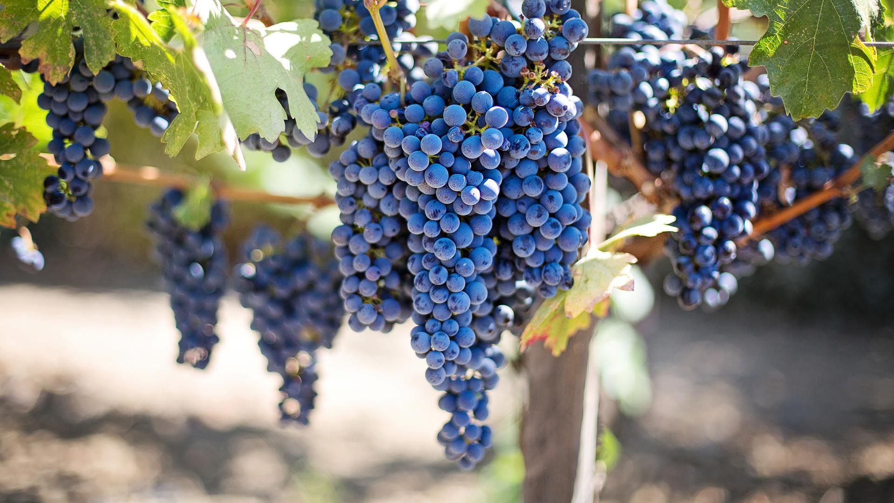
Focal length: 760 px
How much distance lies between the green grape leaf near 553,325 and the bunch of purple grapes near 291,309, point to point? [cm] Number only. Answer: 25.3
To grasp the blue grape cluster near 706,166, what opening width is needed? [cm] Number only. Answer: 8.1
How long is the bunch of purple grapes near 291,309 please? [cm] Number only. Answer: 16.5
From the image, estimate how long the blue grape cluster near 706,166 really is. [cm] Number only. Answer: 17.2
